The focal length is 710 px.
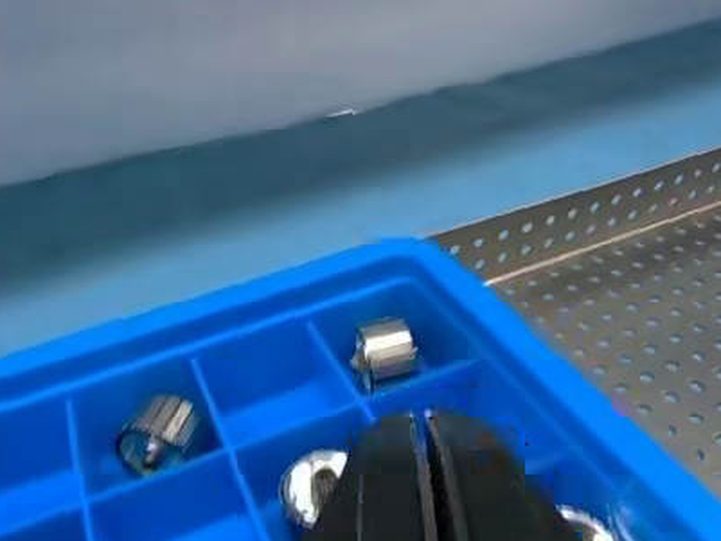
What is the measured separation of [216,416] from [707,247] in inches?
11.99

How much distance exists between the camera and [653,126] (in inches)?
20.63

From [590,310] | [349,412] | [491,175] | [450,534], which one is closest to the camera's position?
[450,534]

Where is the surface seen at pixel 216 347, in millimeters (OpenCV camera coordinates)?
(-56, 31, 279)

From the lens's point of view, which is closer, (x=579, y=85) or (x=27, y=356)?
(x=27, y=356)

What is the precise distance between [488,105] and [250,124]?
18.6cm

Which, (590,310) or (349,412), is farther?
(590,310)

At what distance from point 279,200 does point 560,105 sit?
23.7 centimetres

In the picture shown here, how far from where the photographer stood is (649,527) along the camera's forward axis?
0.204 meters

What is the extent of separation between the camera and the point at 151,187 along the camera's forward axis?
0.505 m

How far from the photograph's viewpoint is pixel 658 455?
8.38 inches

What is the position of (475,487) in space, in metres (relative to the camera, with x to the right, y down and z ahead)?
(0.012, 0.024, 0.076)

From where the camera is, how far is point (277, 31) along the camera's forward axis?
1.748ft

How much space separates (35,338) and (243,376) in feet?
0.526

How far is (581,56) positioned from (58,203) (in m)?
0.448

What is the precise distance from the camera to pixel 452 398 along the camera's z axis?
0.272m

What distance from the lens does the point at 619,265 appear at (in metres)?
0.407

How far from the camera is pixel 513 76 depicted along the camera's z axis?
61.4cm

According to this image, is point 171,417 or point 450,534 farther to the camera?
point 171,417

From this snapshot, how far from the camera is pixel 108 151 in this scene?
0.534 meters

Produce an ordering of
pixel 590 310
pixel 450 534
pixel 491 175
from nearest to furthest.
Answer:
1. pixel 450 534
2. pixel 590 310
3. pixel 491 175

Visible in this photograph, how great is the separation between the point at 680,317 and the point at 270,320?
0.686ft

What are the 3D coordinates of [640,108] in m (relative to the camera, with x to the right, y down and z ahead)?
(0.211, -0.121, 0.548)
